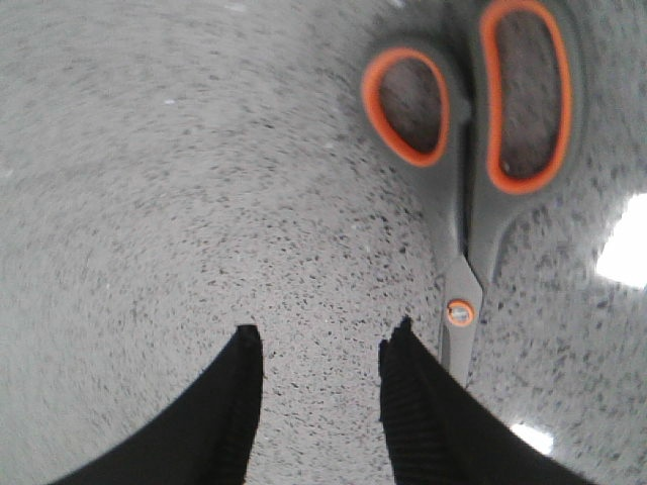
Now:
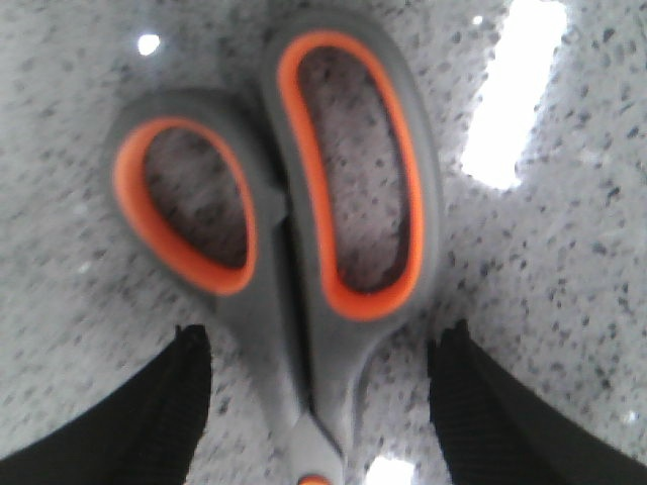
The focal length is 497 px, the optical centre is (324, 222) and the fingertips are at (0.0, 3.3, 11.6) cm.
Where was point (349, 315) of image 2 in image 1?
[503, 190]
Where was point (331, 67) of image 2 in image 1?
[519, 21]
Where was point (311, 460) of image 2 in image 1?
[459, 288]
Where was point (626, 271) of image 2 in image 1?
out of view
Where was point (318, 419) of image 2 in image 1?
[469, 260]
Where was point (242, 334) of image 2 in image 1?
[424, 199]
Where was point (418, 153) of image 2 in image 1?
[573, 84]
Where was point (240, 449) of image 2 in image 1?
[410, 279]
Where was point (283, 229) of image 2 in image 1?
[466, 127]
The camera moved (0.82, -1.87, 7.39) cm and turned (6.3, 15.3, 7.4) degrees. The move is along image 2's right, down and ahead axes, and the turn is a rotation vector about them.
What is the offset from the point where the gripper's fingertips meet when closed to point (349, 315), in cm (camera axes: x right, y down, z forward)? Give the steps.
In image 1: (503, 190)
Lens distortion: small
Corrected for the turn = (503, 190) rotated by (-6.3, -15.3, -7.4) degrees = (361, 232)
Shift in y = 232 − 315 = -83 px
Pixels from centre = 232 − 222 = 10 px
Depth = (focal length × move down − pixels from centre × move ahead) / shift = (497 × (-1.87) − 10 × 7.39) / (-83) = (-929.39 − 73.9) / (-83) = -1003.29 / (-83) = 12.1 cm
Right of the camera = (x − centre x) × depth / focal length = (349 − 324) × 12.1 / 497 = 0.6 cm
Down from the camera = (y − centre y) × depth / focal length = (315 − 222) × 12.1 / 497 = 2.3 cm
From the fingertips = (right, down, depth) − fingertips = (0.6, 2.3, 12.1) − (0.0, 3.3, 11.6) = (0.6, -1.0, 0.5) cm
Is that point where the fingertips would close? maybe
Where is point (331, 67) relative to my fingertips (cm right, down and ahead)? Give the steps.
In image 1: (519, 21)
Lens distortion: small, but the parallax is too slight for a reliable depth
Depth by eye ≈ 11.4 cm
Right of the camera = (x − centre x) × depth / focal length = (331 − 324) × 11.4 / 497 = 0.2 cm
Down from the camera = (y − centre y) × depth / focal length = (67 − 222) × 11.4 / 497 = -3.6 cm
From the fingertips = (right, down, depth) − fingertips = (0.2, -3.6, 11.4) − (0.0, 3.3, 11.6) = (0.2, -6.9, -0.2) cm
Is that point where the fingertips would close? no
